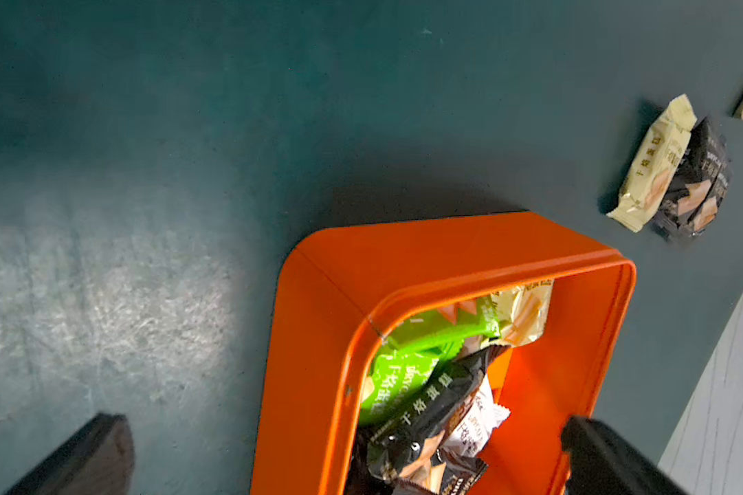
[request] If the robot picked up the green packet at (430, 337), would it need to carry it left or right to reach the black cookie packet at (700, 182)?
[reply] Right.
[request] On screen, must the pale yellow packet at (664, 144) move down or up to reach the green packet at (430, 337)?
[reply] Down.
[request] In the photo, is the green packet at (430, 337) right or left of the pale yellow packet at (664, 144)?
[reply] Left.
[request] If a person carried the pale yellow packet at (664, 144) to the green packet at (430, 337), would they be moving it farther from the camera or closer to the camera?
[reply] Closer.
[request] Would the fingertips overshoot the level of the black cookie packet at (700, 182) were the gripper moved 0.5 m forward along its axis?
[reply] Yes.
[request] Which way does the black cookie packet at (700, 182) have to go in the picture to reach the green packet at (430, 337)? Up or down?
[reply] Down.
